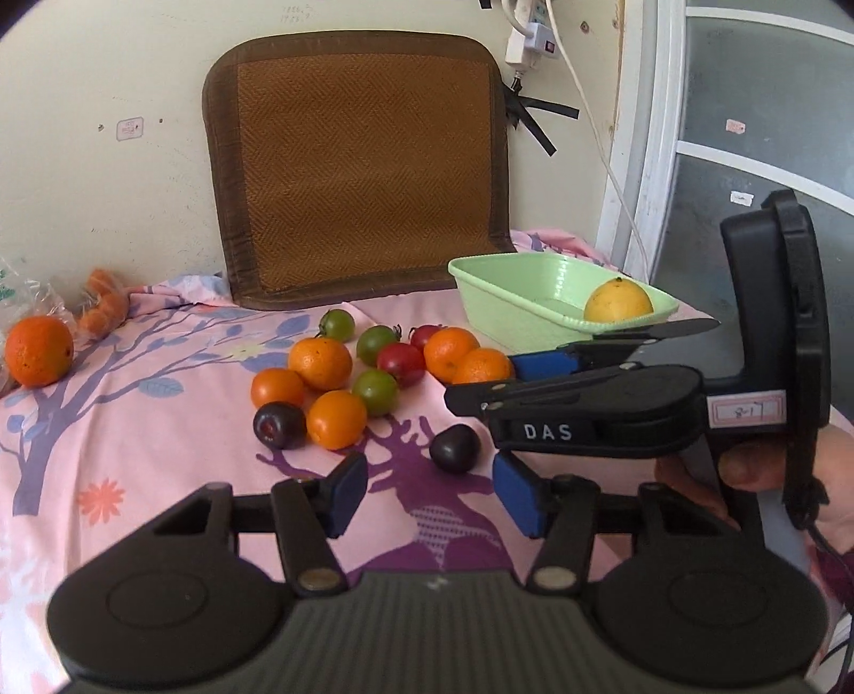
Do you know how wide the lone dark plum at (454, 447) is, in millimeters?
26 mm
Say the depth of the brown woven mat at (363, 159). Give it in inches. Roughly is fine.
17 in
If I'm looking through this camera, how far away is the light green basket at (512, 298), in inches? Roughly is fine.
11 in
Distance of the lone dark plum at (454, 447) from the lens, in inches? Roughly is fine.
8 in
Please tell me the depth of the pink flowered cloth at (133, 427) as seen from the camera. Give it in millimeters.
197 mm
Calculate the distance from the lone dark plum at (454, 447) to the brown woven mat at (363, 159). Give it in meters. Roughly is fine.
0.38 m
